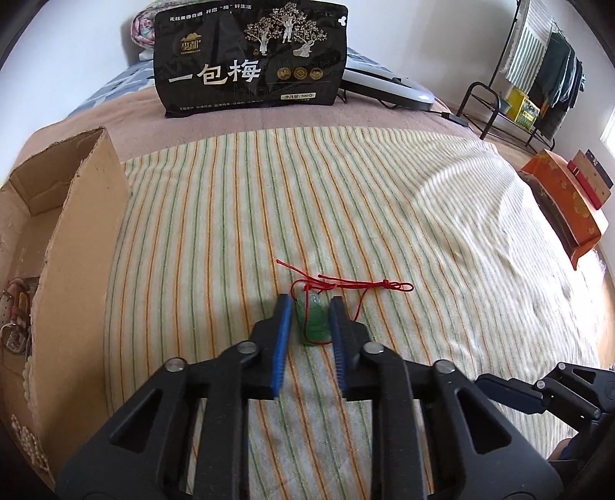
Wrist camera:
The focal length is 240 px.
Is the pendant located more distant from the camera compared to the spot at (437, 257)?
No.
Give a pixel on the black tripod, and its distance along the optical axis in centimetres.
Not in the image.
